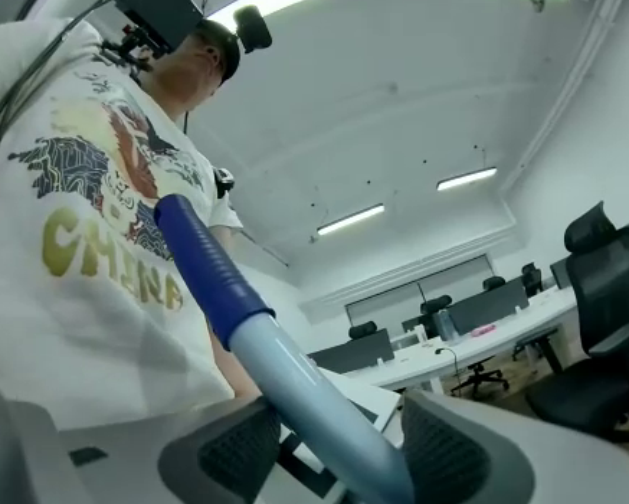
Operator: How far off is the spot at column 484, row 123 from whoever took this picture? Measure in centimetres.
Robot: I'd estimate 305.3 centimetres.
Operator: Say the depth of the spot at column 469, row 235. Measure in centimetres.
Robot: Roughly 449.8 centimetres.
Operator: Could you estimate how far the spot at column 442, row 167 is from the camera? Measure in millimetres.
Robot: It's roughly 4084 millimetres from the lens.
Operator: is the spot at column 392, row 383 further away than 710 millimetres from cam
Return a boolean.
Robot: true
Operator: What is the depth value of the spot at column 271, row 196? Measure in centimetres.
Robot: The spot at column 271, row 196 sits about 401.1 centimetres away.
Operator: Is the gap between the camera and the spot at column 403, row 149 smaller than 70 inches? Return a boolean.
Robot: false
